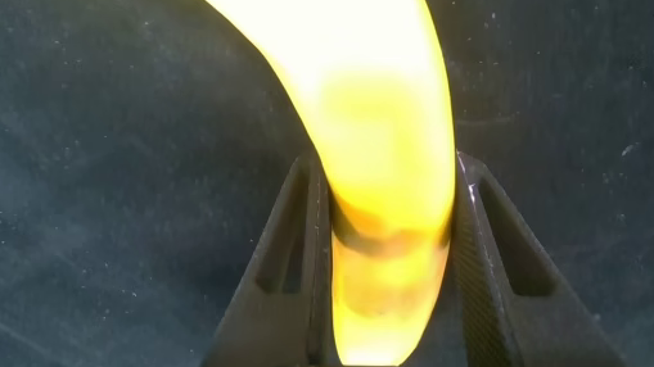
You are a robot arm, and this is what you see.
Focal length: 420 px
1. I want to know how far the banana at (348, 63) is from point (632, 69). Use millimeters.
84mm
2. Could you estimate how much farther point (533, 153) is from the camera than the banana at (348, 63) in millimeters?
37mm
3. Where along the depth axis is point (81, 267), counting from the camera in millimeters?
151mm
